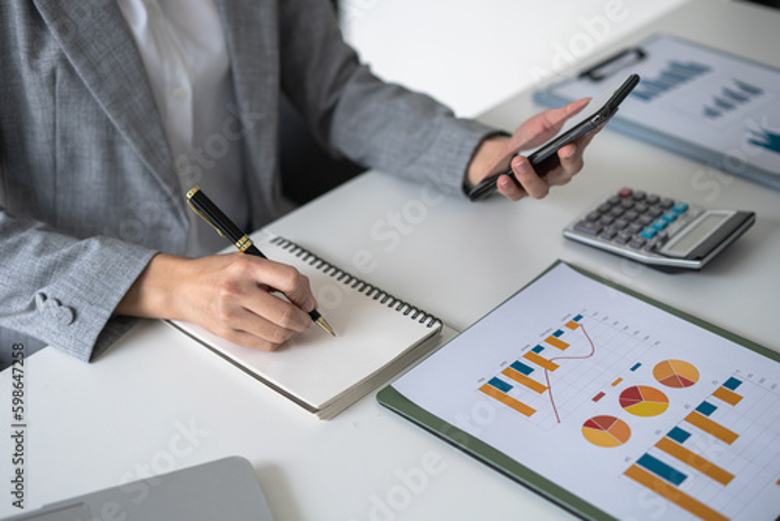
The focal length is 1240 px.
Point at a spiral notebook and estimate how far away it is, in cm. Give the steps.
Position in the image: (320, 353)
Opposite edges: (170, 322), (432, 337)
Apparent span = √((432 - 170)² + (337 - 322)²) = 262 px
Real span ≈ 18.1 cm
Depth = focal length · real span / apparent span = 1240 · 18.1 / 262 = 85.7 cm
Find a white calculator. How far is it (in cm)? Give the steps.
Position in the image: (659, 230)
Opposite edges: (567, 226), (743, 233)
Apparent span = √((743 - 567)² + (233 - 226)²) = 176 px
Real span ≈ 13.4 cm
Depth = focal length · real span / apparent span = 1240 · 13.4 / 176 = 94.4 cm
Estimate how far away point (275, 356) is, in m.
0.850
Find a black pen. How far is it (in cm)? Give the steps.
Position in the image: (236, 236)
Opposite edges: (189, 191), (334, 334)
Apparent span = √((334 - 189)² + (334 - 191)²) = 204 px
Real span ≈ 14.5 cm
Depth = focal length · real span / apparent span = 1240 · 14.5 / 204 = 88.1 cm
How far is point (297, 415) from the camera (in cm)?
81.9
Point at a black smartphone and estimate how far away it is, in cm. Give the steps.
Position in the image: (563, 136)
Opposite edges: (471, 200), (638, 81)
Apparent span = √((638 - 471)² + (200 - 81)²) = 205 px
Real span ≈ 15.0 cm
Depth = focal length · real span / apparent span = 1240 · 15.0 / 205 = 90.7 cm
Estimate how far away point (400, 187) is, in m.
1.058
